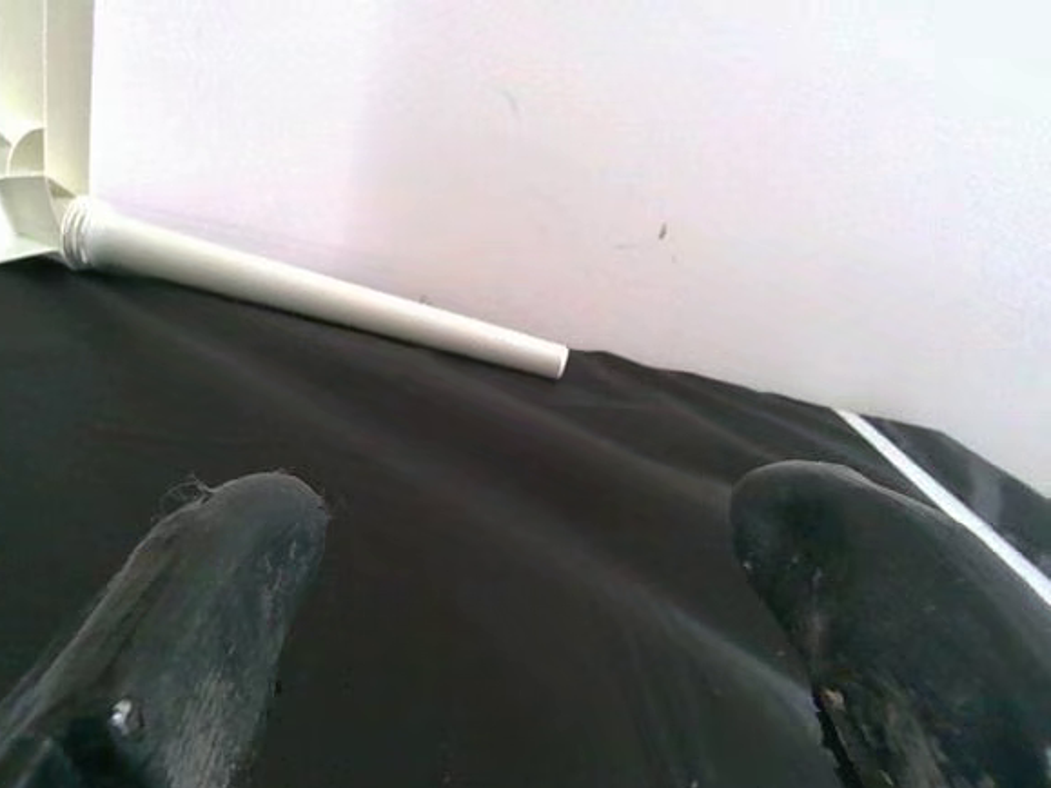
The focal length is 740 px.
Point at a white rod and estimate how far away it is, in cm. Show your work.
Location: (100, 236)
Opposite edges: (63, 227), (552, 379)
Size in the image = sqrt((552 - 63)**2 + (379 - 227)**2) = 512 px
Actual size ~ 36.4 cm
Depth = focal length * actual size / size in the image = 740 * 36.4 / 512 = 52.6 cm
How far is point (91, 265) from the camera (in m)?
0.506
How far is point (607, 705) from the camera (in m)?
0.253
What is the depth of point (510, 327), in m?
0.671
